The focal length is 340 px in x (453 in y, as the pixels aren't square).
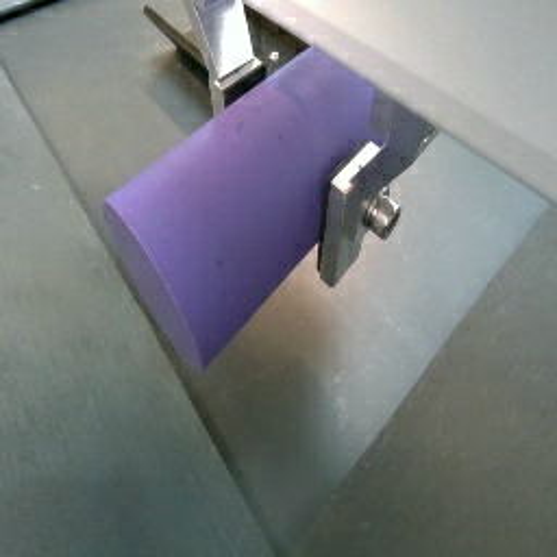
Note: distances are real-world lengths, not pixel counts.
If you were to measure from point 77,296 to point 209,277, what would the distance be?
0.10 metres

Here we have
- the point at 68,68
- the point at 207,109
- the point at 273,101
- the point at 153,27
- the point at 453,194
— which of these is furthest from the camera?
the point at 153,27

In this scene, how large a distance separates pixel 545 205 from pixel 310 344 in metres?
0.18

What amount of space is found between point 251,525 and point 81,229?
0.531 feet

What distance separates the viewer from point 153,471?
0.13 meters

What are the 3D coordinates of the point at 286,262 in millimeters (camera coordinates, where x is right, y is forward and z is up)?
(5, 124, 4)

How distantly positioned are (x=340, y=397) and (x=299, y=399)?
0.02 m

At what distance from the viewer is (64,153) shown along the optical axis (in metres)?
0.27

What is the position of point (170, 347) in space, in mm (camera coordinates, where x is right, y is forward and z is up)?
(-56, 189, -29)

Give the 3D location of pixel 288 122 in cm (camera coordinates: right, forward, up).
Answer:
(0.6, 12.1, 4.2)

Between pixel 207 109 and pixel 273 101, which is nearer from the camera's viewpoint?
pixel 273 101

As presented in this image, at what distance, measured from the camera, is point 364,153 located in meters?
0.12

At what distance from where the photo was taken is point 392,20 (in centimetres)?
6.4

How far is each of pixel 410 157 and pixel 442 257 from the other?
12.5cm

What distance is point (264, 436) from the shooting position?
6.47 inches

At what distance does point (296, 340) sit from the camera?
0.618 ft

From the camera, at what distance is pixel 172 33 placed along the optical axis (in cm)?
28.5

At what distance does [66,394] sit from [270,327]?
0.10 metres

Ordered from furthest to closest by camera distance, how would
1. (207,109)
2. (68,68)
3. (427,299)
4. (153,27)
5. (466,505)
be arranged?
(153,27) > (68,68) > (207,109) > (427,299) > (466,505)

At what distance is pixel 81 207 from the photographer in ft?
0.79

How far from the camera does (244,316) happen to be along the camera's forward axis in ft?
0.39

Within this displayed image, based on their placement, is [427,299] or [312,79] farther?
[427,299]

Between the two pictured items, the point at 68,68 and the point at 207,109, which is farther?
the point at 68,68
